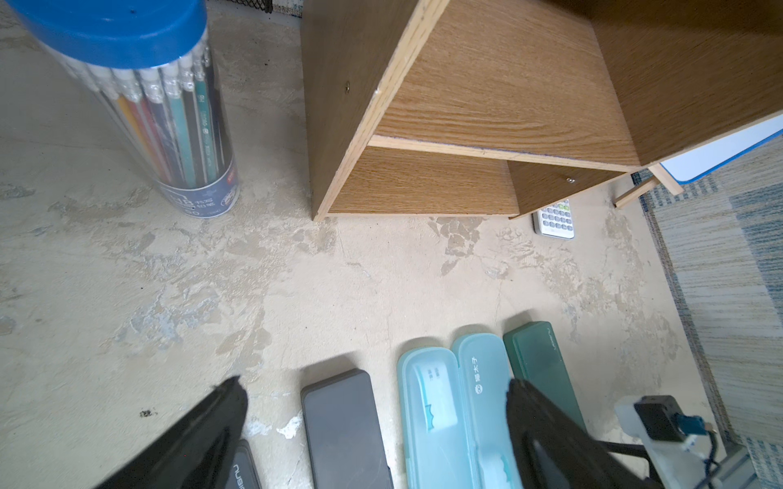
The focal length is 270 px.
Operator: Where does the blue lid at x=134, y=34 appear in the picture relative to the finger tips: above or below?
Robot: above
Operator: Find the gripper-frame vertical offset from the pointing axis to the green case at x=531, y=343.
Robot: 19.4 centimeters down
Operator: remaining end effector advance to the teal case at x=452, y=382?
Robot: 15.0 centimeters
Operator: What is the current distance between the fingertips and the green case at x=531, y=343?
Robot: 34.6 centimeters
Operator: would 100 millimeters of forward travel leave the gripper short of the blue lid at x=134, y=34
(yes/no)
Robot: no
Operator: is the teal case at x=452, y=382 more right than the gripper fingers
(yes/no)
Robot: yes
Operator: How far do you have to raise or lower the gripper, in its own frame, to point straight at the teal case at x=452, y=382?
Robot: 19.6 centimeters down
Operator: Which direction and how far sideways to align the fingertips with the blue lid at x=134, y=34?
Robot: 9.6 centimeters left
